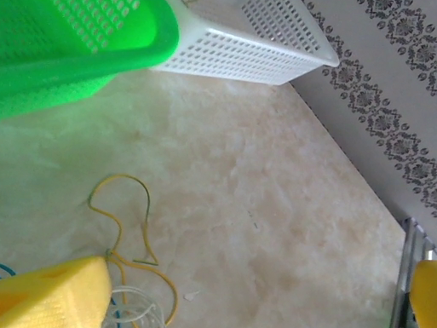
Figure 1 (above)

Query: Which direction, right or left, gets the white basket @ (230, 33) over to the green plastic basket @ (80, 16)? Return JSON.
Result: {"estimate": "left"}
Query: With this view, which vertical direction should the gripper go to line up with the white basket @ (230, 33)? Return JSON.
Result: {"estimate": "up"}
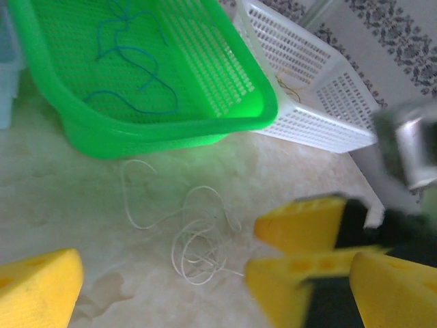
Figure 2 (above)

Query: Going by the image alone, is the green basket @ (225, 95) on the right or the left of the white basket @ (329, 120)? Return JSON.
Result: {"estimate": "left"}
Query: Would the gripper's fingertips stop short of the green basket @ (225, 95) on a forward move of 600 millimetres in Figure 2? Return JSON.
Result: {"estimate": false}
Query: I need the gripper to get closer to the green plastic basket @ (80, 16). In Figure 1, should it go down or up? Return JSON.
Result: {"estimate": "up"}
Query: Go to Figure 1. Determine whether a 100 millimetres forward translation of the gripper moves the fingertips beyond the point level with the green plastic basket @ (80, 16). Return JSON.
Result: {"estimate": false}
